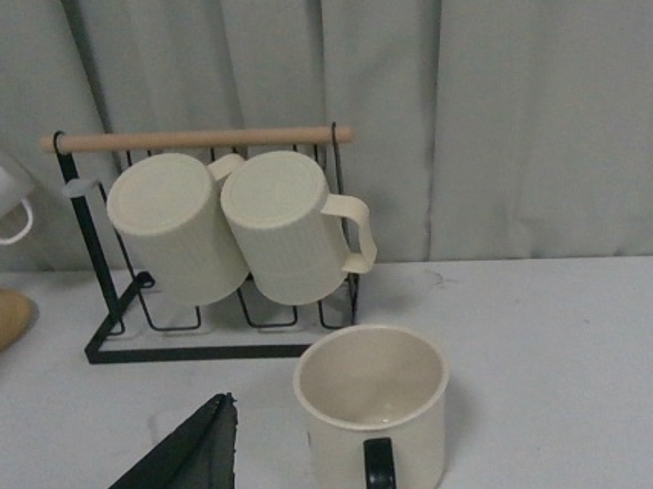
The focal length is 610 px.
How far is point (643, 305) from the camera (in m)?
0.577
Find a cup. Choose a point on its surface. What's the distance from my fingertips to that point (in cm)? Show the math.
Where the fingertips would meet: at (457, 397), depth ~ 10.0 cm
Cup: at (370, 383), depth ~ 43.4 cm
Ahead = object depth - fingertip depth = 43.4 - 10.0 = 33.4 cm
Right of the fingertips ~ -3.6 cm
Down from the fingertips ~ 6.5 cm
Total distance = sqrt(ahead**2 + right**2 + down**2) = sqrt(33.4**2 + (-3.6)**2 + 6.5**2) = 34.2 cm
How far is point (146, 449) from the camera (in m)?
0.433
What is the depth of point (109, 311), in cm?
54.7
